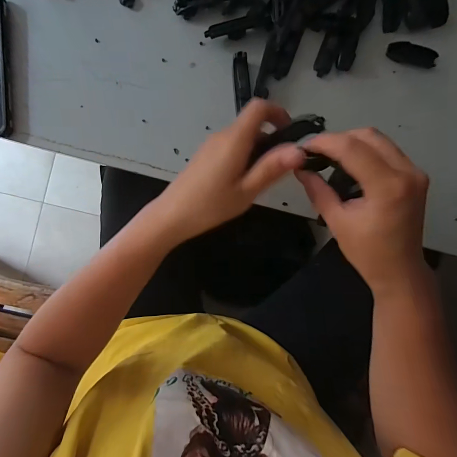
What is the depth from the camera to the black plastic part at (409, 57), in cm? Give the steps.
Opposite edges: (386, 48), (435, 63)
Physical size across the view ~ 5.5 cm
Size in the image = sqrt((435 - 386)**2 + (63 - 48)**2) = 51 px
Focal length ~ 320 px
Distance from the camera = focal length * physical size / size in the image = 320 * 5.5 / 51 = 34.5 cm
